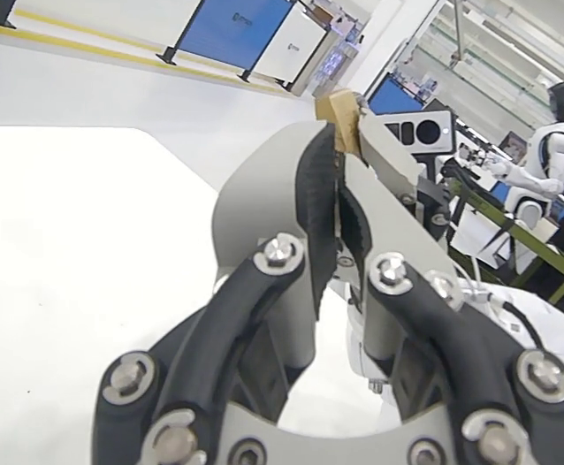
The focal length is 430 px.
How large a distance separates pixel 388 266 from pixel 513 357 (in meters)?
0.028

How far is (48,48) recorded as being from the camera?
2.359 metres

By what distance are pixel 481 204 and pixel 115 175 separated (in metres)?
1.544

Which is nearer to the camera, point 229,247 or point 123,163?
point 229,247

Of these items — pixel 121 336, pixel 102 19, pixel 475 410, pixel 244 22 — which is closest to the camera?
pixel 475 410

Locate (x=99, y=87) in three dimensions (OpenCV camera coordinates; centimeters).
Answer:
(-100.1, -79.0, 237.5)

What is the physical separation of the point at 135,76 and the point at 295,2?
7.982ft

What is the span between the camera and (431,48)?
5816 mm

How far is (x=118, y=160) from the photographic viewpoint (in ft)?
2.198

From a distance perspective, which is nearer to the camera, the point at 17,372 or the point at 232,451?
the point at 232,451

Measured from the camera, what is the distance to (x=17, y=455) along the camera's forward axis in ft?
1.043

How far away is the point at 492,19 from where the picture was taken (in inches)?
208.29

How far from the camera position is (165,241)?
1.908 ft

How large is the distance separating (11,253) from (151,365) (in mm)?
418

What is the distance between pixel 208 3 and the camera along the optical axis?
3442mm

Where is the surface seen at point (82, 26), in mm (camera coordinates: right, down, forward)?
(-1306, -1335, 2757)

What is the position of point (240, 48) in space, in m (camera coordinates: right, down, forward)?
(-0.457, -1.942, 4.361)

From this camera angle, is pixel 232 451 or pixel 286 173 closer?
pixel 232 451

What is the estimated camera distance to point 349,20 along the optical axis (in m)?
5.552

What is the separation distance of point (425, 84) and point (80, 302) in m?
6.488

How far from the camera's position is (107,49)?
112.52 inches

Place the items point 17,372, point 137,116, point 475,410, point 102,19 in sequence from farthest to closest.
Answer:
1. point 102,19
2. point 137,116
3. point 17,372
4. point 475,410

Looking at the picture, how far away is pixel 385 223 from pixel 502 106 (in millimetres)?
6726
